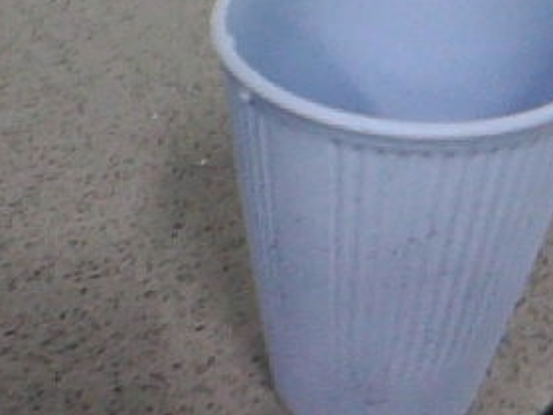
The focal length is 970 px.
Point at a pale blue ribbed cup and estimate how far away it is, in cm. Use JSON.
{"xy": [415, 80], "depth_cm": 24.2}
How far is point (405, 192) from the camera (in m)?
0.177
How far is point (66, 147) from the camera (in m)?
0.345
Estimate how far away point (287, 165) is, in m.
0.185
